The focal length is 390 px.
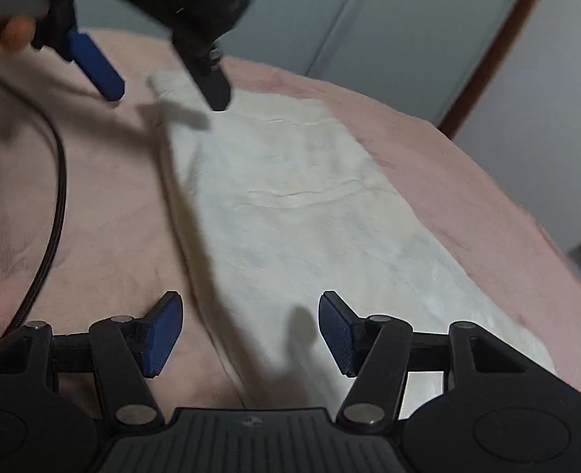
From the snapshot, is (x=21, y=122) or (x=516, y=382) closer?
(x=516, y=382)

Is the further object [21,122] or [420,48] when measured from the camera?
[420,48]

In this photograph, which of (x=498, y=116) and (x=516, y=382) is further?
(x=498, y=116)

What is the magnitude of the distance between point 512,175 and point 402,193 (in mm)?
1240

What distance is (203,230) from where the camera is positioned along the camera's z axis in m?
0.18

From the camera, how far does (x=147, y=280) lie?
166 mm

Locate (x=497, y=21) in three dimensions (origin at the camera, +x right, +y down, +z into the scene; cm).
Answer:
(85.6, -83.3, 122.2)

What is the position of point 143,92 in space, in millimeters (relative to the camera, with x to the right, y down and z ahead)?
(-118, -116, 283)

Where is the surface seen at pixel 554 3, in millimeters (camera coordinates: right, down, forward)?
(1103, -899, 1086)

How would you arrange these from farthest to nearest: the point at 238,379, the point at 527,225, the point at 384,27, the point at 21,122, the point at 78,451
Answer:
the point at 384,27 → the point at 527,225 → the point at 21,122 → the point at 238,379 → the point at 78,451

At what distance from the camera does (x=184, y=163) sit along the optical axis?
0.709ft

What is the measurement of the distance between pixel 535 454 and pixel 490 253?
42.1 cm

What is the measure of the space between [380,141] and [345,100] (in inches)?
3.76

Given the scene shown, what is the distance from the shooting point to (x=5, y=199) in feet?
0.49

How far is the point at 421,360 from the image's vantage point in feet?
0.30

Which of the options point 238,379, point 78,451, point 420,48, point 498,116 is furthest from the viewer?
point 498,116

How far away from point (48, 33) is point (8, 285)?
16.6cm

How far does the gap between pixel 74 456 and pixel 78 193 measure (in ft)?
0.54

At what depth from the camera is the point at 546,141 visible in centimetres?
122.4

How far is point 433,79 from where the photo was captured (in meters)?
1.30

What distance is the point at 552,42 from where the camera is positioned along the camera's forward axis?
3.719 ft

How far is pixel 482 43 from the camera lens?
1282mm

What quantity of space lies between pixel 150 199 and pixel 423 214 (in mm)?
281
